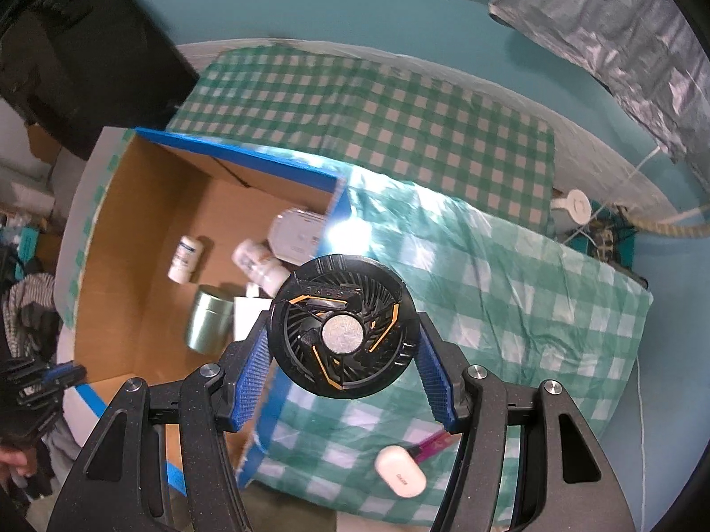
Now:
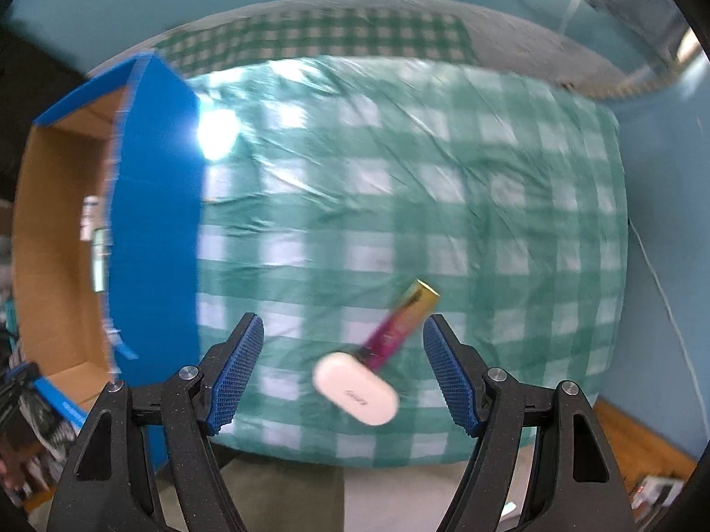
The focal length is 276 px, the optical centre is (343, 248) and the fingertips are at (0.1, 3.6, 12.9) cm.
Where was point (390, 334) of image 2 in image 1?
[439, 442]
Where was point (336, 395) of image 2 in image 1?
[389, 475]
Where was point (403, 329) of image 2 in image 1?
[448, 440]
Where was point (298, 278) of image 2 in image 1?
[387, 392]
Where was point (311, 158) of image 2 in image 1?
[428, 302]
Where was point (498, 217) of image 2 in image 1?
[537, 377]
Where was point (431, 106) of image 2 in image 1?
[528, 281]
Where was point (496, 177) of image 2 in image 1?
[549, 349]
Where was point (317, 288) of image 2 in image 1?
[399, 402]
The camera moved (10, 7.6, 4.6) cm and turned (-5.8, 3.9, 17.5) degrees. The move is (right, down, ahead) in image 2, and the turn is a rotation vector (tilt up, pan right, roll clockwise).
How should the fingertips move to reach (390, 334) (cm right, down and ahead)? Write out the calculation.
Match in image 1: (439, 442)
Lens distortion: too large to triangulate
Depth ≈ 19.9 cm
Right of the camera ≈ 3.6 cm
Down from the camera ≈ 6.5 cm
Offset = (right, down, depth) - fingertips = (3.6, 6.5, 19.9) - (0.1, 3.6, 12.9) = (3.5, 2.9, 7.0) cm
If I closed now, would that point be between the fingertips? no
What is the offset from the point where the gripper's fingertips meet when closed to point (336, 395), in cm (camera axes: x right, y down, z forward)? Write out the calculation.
Match in image 1: (389, 475)
Lens distortion: too large to triangulate
Depth ≈ 18.5 cm
Right of the camera ≈ -0.5 cm
Down from the camera ≈ 10.9 cm
Offset = (right, down, depth) - fingertips = (-0.5, 10.9, 18.5) - (0.1, 3.6, 12.9) = (-0.6, 7.3, 5.6) cm
If I closed now, would that point be between the fingertips? no
